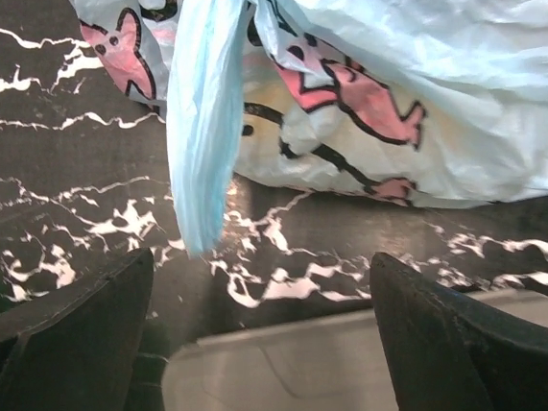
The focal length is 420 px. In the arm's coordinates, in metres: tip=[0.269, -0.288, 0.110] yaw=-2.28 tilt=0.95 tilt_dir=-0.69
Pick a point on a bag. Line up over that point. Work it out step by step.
Bag: pixel (464, 92)
Spot straight below the gripper: (265, 255)
Gap right in the picture ~ 0.066 m
Gap up in the picture ~ 0.054 m
Picture right, in the arm's axes = (cos(yaw), sin(yaw)) = (cos(-2.28), sin(-2.28)) = (-0.651, -0.759)
Picture up, in the arm's axes = (-sin(yaw), cos(yaw)) = (0.759, -0.651)
Move = gap right * picture right + gap up * picture up = 0.066 * (-0.651, -0.759) + 0.054 * (0.759, -0.651) = (-0.002, -0.085) m
New position = tip + move = (0.269, -0.288) + (-0.002, -0.085) = (0.267, -0.373) m
Distance to move = sqrt((-0.002)**2 + (-0.085)**2) = 0.085 m
Lined up already (within 0.02 m)? 0.085 >= 0.02, so no
